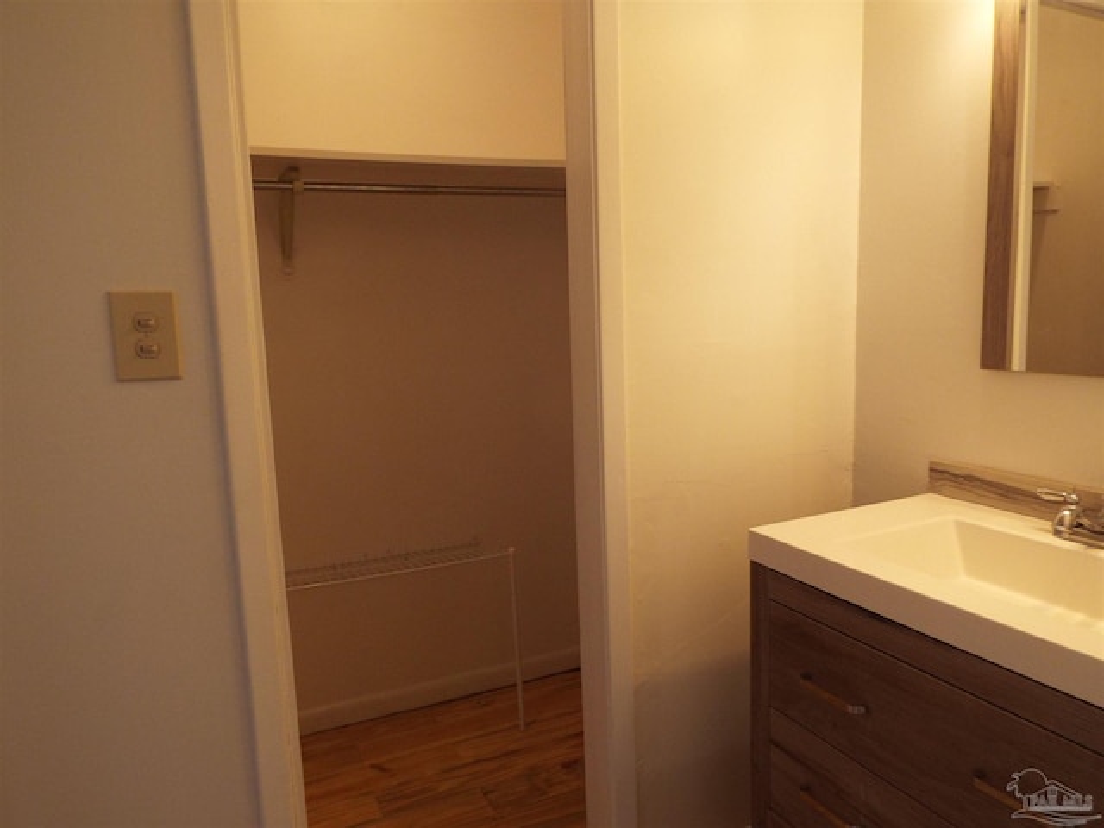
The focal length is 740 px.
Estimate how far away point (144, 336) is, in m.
1.041
